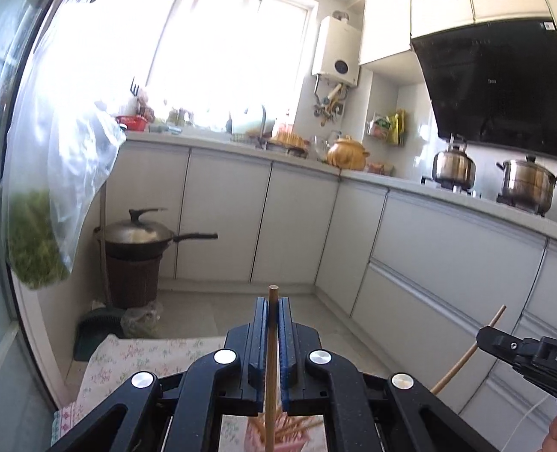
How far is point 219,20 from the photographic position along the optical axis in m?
1.558

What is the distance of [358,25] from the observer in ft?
5.416

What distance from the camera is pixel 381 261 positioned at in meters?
1.083

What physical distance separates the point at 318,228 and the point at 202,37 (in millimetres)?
1656

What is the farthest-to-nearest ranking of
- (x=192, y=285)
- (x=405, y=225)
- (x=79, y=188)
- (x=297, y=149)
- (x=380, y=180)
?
1. (x=297, y=149)
2. (x=192, y=285)
3. (x=380, y=180)
4. (x=405, y=225)
5. (x=79, y=188)

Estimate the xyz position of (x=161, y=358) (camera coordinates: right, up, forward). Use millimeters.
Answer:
(-263, -292, 494)

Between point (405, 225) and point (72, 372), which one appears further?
point (405, 225)

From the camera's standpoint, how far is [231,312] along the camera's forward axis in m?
1.247

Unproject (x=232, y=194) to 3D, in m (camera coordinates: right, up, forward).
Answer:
(-0.220, 0.154, 1.256)

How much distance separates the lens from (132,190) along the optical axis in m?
1.072

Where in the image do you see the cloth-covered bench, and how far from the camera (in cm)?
[120, 359], 44.7 cm

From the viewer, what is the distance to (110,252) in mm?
837

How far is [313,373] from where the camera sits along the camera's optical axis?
0.238ft

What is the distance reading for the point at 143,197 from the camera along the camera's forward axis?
1.101 m

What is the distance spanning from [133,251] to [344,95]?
5.895 feet

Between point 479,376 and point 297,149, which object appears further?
point 297,149

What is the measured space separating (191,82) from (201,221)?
1.120 meters

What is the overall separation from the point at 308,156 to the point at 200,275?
101.8 cm

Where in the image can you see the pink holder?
(274, 444)
